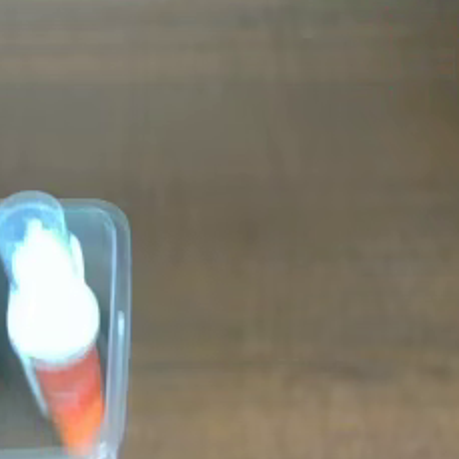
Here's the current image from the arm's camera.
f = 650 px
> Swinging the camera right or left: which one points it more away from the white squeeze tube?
right
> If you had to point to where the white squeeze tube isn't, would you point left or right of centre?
right
